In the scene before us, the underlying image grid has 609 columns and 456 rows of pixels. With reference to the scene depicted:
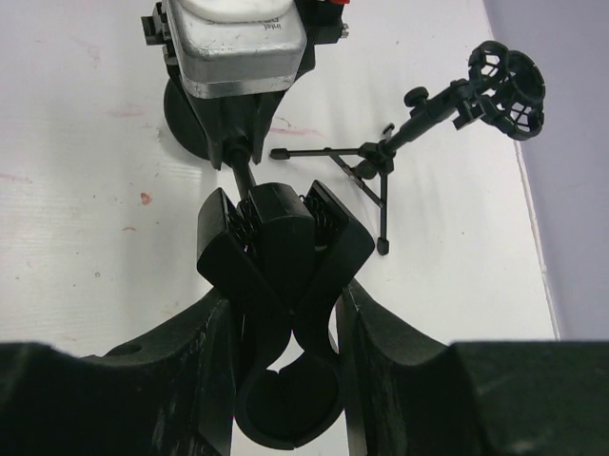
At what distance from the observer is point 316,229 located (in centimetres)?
13.0

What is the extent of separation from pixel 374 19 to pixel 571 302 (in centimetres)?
50.3

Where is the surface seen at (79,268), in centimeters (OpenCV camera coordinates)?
(-21.2, 3.6, 34.5)

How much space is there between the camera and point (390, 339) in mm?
80

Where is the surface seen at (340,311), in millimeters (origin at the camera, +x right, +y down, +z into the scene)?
(10, 25, 115)

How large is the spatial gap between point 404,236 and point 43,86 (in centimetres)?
43.3

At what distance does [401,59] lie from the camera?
1.812ft

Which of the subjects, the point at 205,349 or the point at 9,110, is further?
the point at 9,110

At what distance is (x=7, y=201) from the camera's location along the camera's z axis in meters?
0.337

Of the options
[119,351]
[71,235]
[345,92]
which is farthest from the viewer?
[345,92]

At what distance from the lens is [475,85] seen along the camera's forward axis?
30.7 centimetres

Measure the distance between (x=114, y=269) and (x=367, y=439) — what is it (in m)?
0.345

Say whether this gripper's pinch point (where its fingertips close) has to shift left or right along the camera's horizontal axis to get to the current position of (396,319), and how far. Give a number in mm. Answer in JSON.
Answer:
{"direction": "right", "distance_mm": 28}

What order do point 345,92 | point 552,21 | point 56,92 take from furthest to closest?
point 552,21
point 345,92
point 56,92

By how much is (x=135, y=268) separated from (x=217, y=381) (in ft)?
1.004

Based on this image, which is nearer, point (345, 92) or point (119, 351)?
point (119, 351)

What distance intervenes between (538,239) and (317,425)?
0.562 meters

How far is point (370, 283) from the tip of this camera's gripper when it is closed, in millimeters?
313

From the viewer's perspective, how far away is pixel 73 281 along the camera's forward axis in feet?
1.117

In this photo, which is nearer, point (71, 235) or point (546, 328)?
point (71, 235)

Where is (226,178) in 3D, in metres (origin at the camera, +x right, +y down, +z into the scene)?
(-0.089, -0.058, 0.415)

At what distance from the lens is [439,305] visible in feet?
1.558

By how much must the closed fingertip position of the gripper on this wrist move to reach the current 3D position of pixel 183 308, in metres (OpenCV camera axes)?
(-0.117, 0.058, 0.220)

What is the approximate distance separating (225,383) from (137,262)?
0.982 feet

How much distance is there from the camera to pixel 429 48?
0.579 m

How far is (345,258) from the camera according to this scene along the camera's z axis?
0.396ft

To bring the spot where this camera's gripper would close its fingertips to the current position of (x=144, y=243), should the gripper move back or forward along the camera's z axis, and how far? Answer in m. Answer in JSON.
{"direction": "forward", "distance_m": 0.221}
